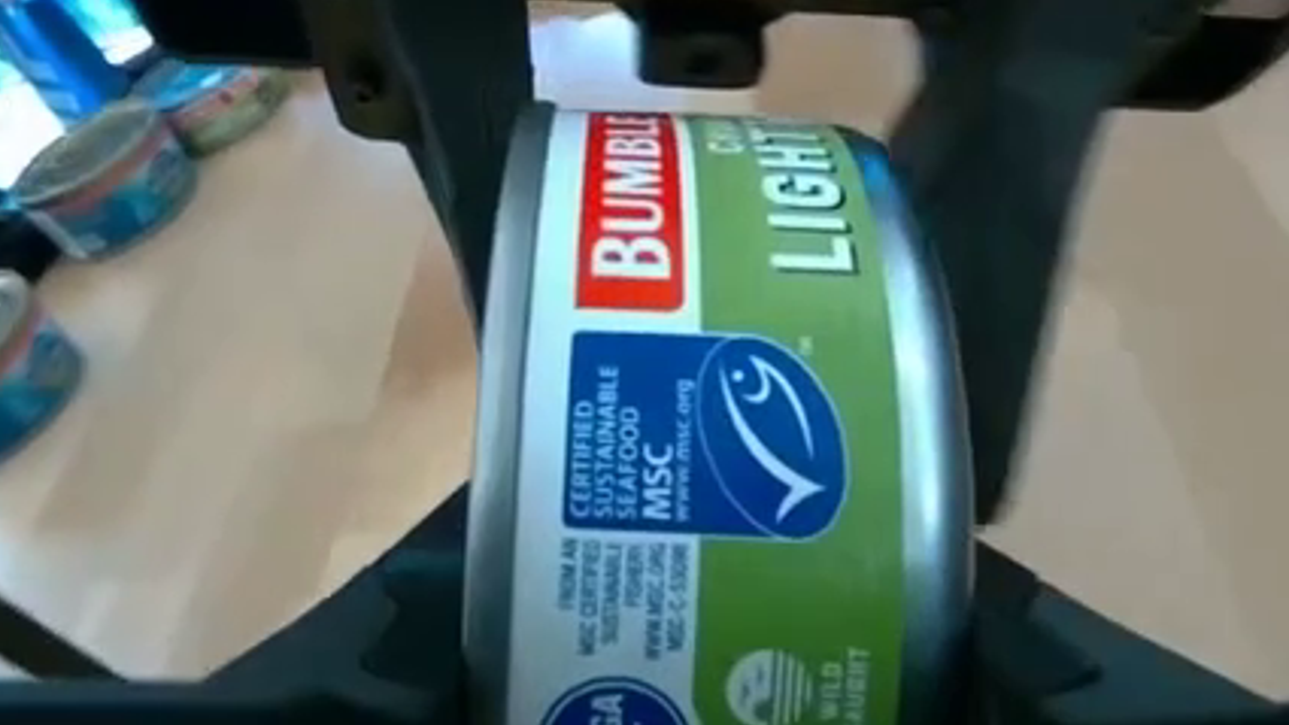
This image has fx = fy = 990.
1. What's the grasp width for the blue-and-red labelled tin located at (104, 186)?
0.079 meters.
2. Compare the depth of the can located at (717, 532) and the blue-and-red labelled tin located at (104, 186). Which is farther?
The blue-and-red labelled tin.
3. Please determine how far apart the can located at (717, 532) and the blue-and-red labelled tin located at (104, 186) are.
0.484 meters.
